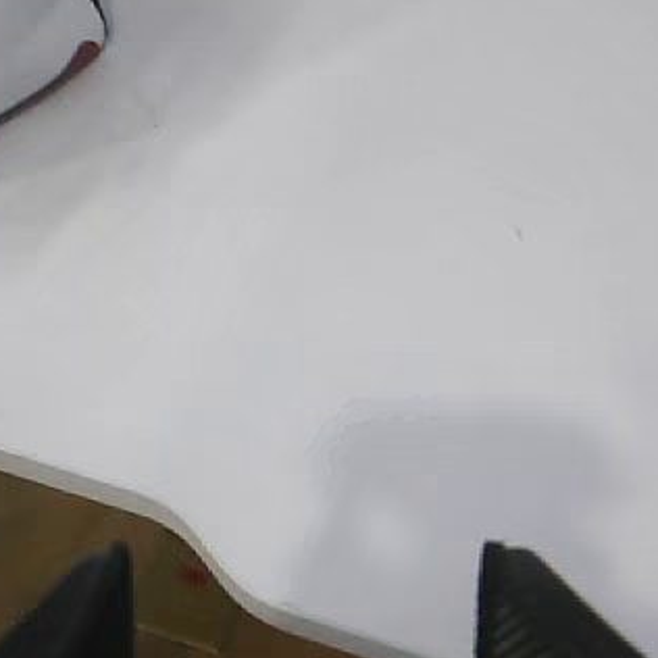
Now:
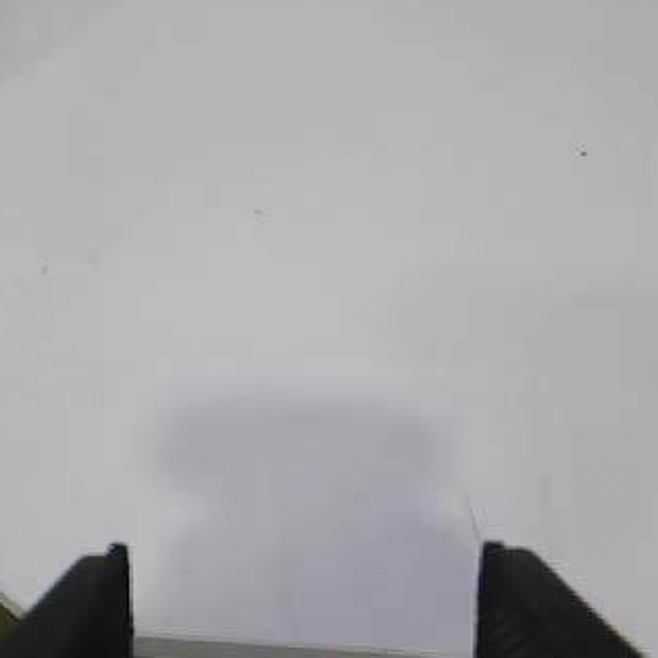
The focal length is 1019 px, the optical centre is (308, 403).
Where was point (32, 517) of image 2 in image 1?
[245, 486]
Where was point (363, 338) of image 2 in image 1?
[599, 383]
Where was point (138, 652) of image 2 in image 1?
[317, 639]
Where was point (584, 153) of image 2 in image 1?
out of view
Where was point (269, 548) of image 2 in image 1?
[463, 571]
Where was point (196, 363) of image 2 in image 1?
[427, 373]
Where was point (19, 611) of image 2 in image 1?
[217, 571]
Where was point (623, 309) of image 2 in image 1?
out of view
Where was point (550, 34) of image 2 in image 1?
out of view
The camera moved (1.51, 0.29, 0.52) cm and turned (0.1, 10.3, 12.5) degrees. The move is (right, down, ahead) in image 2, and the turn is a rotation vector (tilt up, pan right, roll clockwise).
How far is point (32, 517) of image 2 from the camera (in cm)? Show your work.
Match in image 1: (245, 486)
Lens distortion: small
Without the rotation = (245, 486) rotated by (-0.1, -10.3, -12.5) degrees = (79, 522)
Shift in x = 79 - 32 = 47 px
Pixels from centre = 79 - 308 = -229 px
Depth = (focal length * move right - pixels from centre * move ahead) / shift = (1019 * 1.51 - (-229) * 0.52) / 47 = (1538.69 - (-119.08)) / 47 = 1657.77 / 47 = 35.3 cm
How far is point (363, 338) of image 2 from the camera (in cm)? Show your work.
Match in image 1: (599, 383)
Lens distortion: small
Without the rotation = (599, 383) rotated by (-0.1, -10.3, -12.5) degrees = (399, 344)
Shift in x = 399 - 363 = 36 px
Pixels from centre = 399 - 308 = 91 px
Depth = (focal length * move right - pixels from centre * move ahead) / shift = (1019 * 1.51 - 91 * 0.52) / 36 = (1538.69 - 47.32) / 36 = 1491.37 / 36 = 41.4 cm
